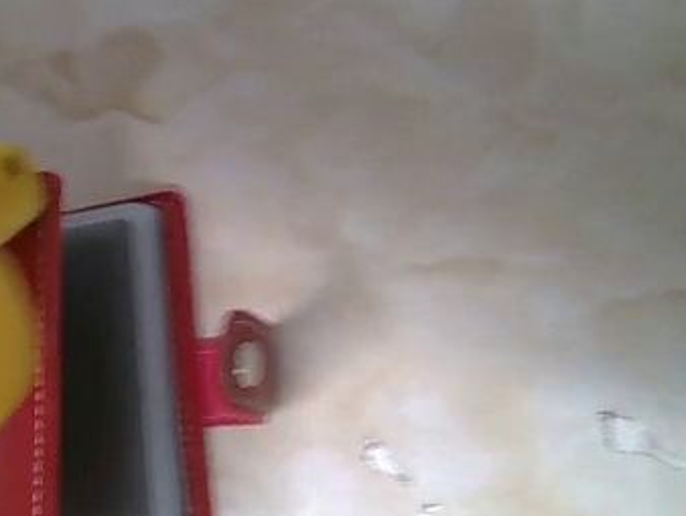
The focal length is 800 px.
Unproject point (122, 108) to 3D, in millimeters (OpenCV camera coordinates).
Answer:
(-61, -42, 217)

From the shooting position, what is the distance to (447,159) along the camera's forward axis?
0.183 m

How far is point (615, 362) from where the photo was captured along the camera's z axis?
16.9 centimetres

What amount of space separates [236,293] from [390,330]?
0.135 ft

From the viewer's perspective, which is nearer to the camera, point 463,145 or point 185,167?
point 463,145

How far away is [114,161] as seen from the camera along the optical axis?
0.217 m

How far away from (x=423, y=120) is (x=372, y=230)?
2.7 cm

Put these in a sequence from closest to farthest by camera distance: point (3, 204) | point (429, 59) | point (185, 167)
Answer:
1. point (3, 204)
2. point (429, 59)
3. point (185, 167)

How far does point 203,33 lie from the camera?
0.685 ft

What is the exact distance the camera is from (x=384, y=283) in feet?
0.614

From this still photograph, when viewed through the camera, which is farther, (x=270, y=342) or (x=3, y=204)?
(x=270, y=342)

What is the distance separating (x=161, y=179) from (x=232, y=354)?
0.191ft

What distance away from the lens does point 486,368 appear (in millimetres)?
178

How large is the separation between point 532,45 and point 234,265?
86mm

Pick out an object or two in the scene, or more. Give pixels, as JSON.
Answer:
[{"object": "card holder", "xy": [3, 478]}]

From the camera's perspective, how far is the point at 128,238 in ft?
0.664

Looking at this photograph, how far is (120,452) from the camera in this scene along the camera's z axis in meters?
0.195

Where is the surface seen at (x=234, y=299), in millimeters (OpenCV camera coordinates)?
(-28, 11, 201)
